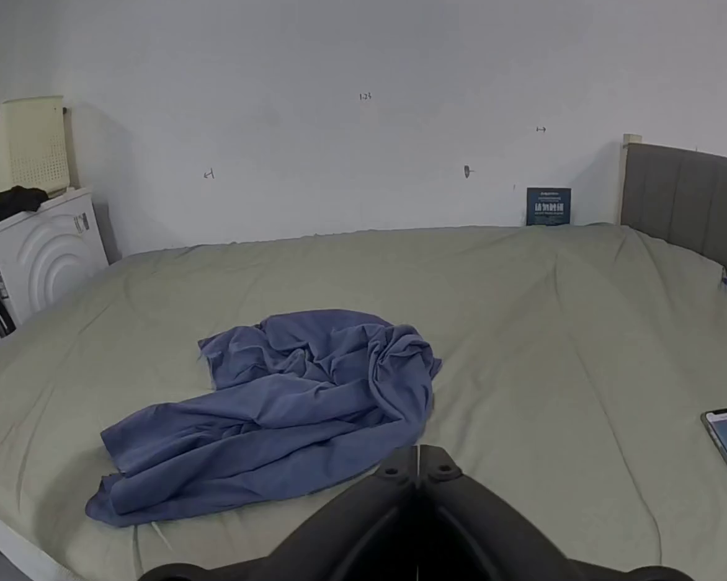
closest to cam between pixel (320, 141) and pixel (632, 294)?
pixel (632, 294)
If I drew a straight line from pixel (632, 294) to pixel (220, 55), how long would it be? Measure in metres.
1.489
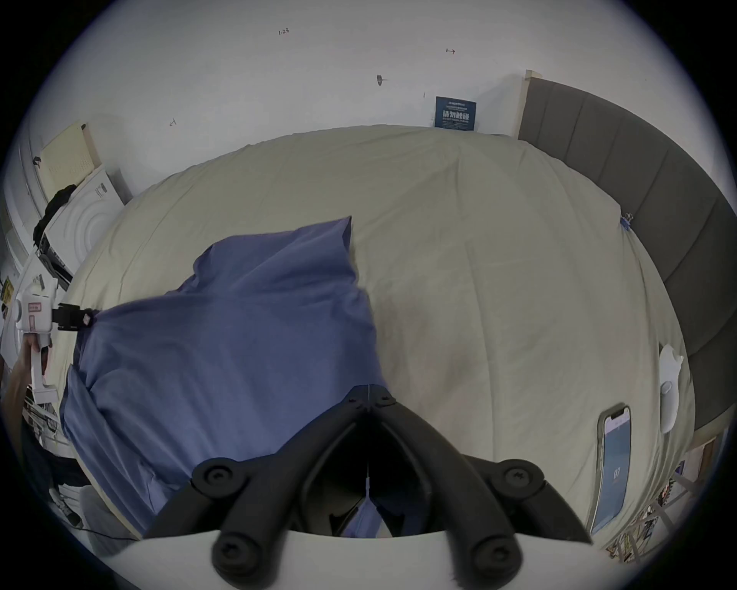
closest to cam between pixel (306, 180) and pixel (255, 265)?
pixel (255, 265)
If I drew a straight line from pixel (255, 265) to pixel (306, 180), how long would it be? Measure in metres.
0.216
